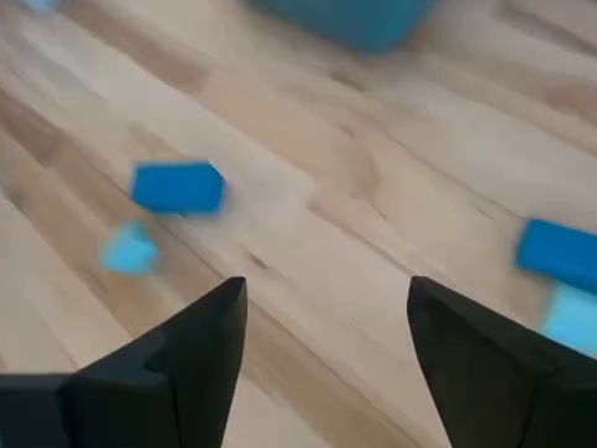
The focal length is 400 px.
How far away from the viewer does the spot at pixel [407, 418] sit?
Maybe 24.0 cm.
Could you check if the spot at pixel [159, 87] is closer to the camera than 30 cm? True or false?
False.
Relative to the camera, is the spot at pixel [6, 250] nearer than the spot at pixel [341, 332]? True or false?
False.
